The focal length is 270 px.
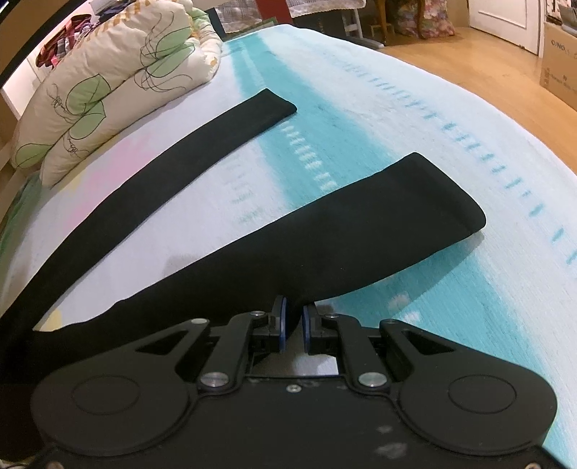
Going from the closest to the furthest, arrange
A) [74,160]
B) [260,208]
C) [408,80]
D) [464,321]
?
[464,321] → [260,208] → [408,80] → [74,160]

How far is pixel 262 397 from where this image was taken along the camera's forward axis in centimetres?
5.2

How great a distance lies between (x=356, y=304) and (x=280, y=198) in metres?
0.120

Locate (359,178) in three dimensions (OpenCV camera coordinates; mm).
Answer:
(54, -53, 219)

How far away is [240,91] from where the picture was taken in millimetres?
407

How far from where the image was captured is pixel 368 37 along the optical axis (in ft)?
4.505

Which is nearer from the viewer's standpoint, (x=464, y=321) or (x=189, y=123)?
(x=464, y=321)

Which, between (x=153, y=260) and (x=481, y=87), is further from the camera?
(x=481, y=87)

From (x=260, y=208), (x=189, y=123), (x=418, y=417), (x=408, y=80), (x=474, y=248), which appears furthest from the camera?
(x=189, y=123)

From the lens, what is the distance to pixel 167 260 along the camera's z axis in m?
0.228

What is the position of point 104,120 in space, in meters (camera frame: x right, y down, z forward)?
(-0.448, -0.282, 0.468)

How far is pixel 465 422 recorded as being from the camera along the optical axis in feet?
0.122

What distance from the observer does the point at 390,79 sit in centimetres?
30.7

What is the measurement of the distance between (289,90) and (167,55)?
1.168ft

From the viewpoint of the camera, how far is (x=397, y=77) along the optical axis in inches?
12.10

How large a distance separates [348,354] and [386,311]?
0.310 ft

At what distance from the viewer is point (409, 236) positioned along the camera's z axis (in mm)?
151

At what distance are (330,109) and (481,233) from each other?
0.223 meters

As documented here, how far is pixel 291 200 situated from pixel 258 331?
14.8 centimetres

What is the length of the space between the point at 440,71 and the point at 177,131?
1200mm

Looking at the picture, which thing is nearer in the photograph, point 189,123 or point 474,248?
point 474,248

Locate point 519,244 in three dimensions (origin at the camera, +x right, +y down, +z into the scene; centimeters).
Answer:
(16.2, 0.3, 14.5)

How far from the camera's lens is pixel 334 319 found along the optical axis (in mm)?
96
